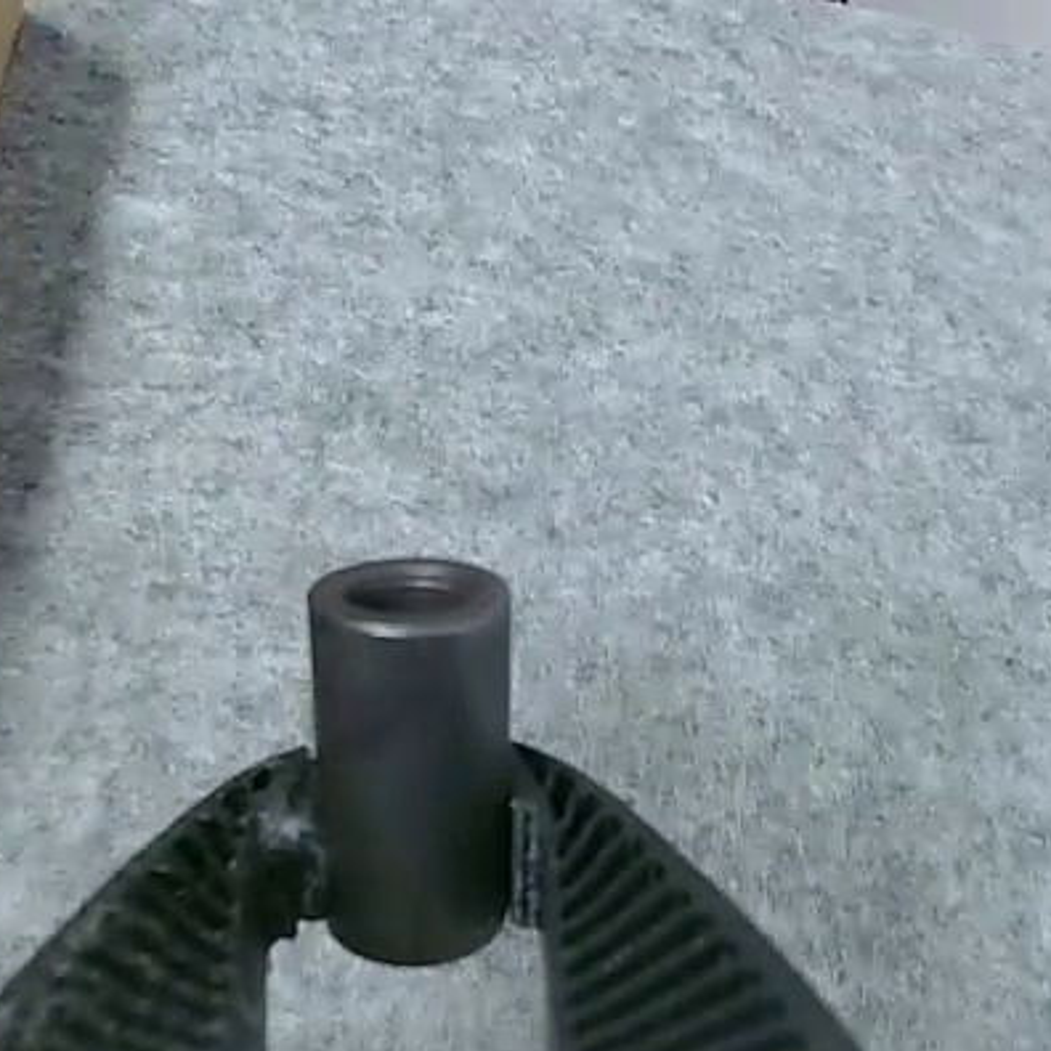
### depth from camera for the upright dark sleeve near <415, 757>
approx. 11.4cm

### Tell me the width of the upright dark sleeve near <415, 757> in the real world.
approx. 1.9cm

### Need the upright dark sleeve near <415, 757>'s length.
approx. 4.1cm

